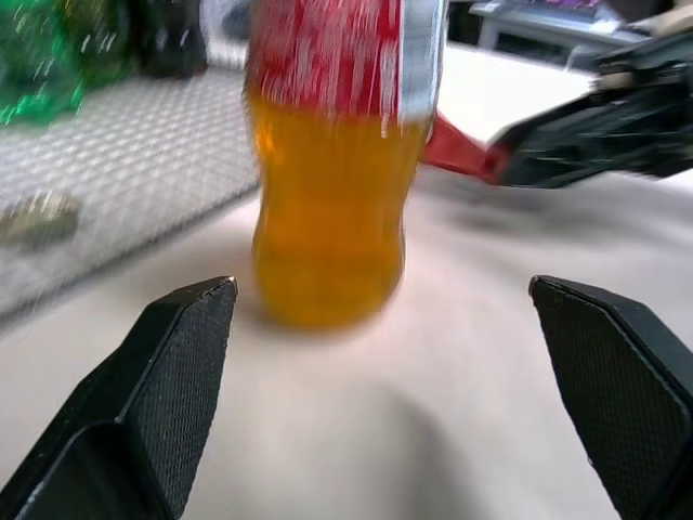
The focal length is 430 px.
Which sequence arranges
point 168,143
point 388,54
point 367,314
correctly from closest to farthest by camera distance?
1. point 388,54
2. point 367,314
3. point 168,143

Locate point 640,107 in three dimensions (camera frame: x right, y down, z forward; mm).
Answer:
(119, -62, 173)

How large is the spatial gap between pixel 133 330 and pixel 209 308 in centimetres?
1.7

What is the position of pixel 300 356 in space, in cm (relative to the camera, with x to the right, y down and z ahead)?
(-1.5, 3.1, 13.7)

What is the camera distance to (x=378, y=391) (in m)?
0.128

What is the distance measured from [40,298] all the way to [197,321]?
0.106m

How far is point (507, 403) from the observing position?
0.126 m

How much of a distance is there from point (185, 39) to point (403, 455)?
34.5 centimetres

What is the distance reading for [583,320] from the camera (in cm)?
8.2

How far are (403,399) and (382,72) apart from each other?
0.295 feet

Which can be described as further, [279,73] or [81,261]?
[81,261]

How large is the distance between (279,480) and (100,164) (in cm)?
20.9

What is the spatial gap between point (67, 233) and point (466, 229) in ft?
0.573

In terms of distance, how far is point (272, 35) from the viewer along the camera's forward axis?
10.3 cm

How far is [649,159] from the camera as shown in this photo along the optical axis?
0.187m

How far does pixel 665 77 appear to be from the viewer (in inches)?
6.60

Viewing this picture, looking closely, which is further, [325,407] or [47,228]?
[47,228]

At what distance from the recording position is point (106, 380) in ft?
0.198

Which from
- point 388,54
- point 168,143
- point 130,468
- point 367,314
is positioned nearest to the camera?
point 130,468

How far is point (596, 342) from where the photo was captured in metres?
0.078

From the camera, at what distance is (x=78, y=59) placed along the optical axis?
29.7 centimetres

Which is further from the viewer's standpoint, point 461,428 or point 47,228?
point 47,228

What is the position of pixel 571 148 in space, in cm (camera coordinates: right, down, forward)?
(9.7, -4.8, 18.6)
